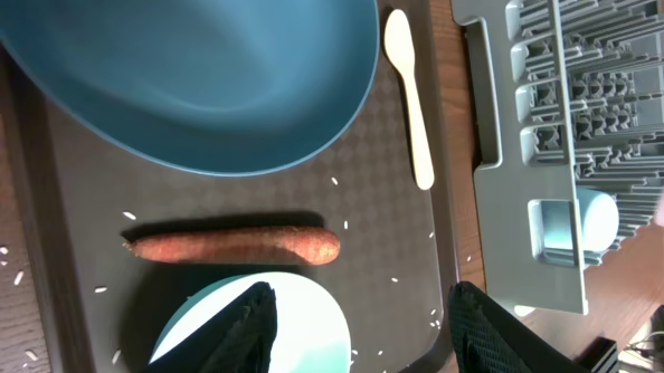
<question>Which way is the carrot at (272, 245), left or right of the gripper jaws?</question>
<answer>Left.</answer>
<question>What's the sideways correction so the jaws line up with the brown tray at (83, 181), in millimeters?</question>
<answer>146mm left.</answer>
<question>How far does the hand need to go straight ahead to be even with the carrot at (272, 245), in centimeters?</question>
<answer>11.8cm.</answer>
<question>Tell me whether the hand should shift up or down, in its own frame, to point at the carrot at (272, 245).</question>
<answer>Down.</answer>
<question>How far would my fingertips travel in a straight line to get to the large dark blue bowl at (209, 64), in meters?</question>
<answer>0.194m.</answer>
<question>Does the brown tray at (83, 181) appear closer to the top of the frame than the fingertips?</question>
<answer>Yes.</answer>
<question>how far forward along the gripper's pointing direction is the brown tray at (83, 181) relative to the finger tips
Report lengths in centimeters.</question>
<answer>9.7cm.</answer>
